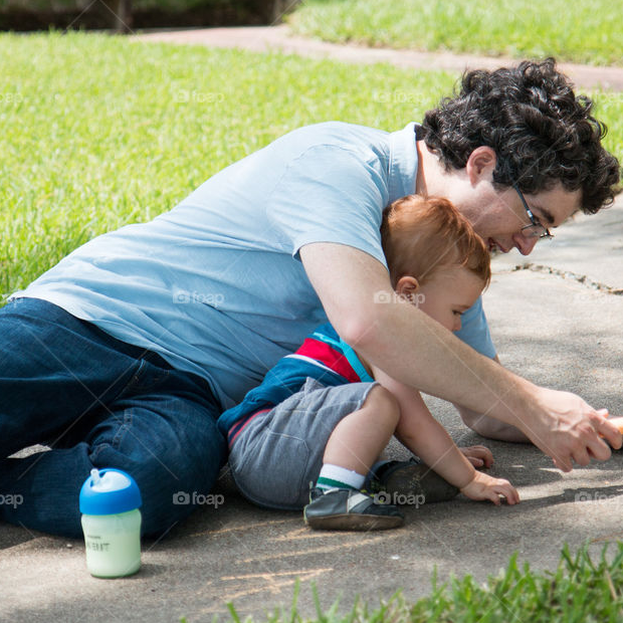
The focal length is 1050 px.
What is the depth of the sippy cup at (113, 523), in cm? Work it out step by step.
Edges: (110, 468), (110, 578)
Actual size ≈ 23.2 cm
Size in pixels = 578 − 468 = 110 px
Distance from the camera = focal length × actual size / size in pixels = 1050 × 23.2 / 110 = 221.5 cm
